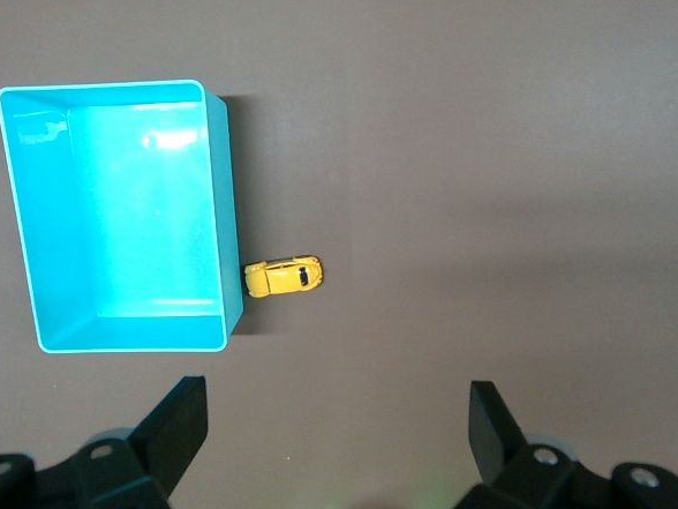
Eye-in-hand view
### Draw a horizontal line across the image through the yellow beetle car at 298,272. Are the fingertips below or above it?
In the image, the fingertips are below the yellow beetle car at 298,272.

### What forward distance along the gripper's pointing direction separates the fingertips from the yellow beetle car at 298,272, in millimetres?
About 434 millimetres along the axis.

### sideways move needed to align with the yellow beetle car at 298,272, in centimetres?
8.3 centimetres left or so.

